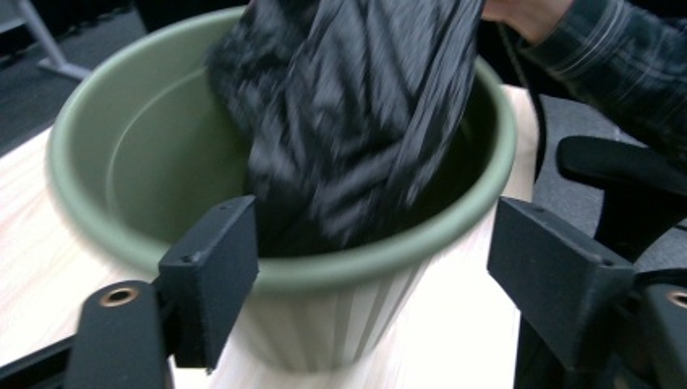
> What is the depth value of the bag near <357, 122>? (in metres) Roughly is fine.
About 0.17m.
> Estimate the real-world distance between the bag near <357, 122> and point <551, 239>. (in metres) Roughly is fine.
About 0.11m.
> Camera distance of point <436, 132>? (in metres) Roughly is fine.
About 0.17m.
